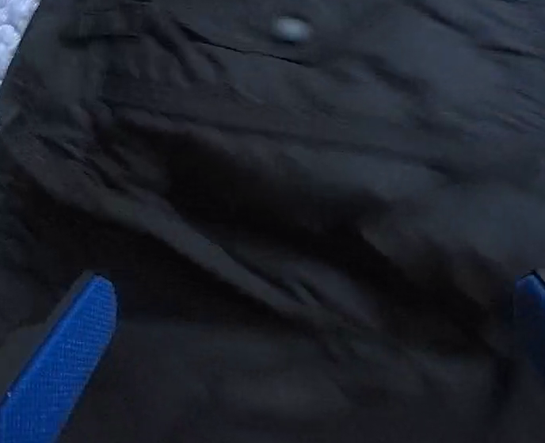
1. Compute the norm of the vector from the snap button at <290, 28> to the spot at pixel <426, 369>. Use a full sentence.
In the real scene, the snap button at <290, 28> and the spot at pixel <426, 369> are separated by 16.5 centimetres, point to point.
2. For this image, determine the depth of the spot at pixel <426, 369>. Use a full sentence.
The distance from the camera to the spot at pixel <426, 369> comes out to 20.3 centimetres.
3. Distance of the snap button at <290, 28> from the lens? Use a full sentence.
Seen from the camera, the snap button at <290, 28> lies at a depth of 20.8 centimetres.
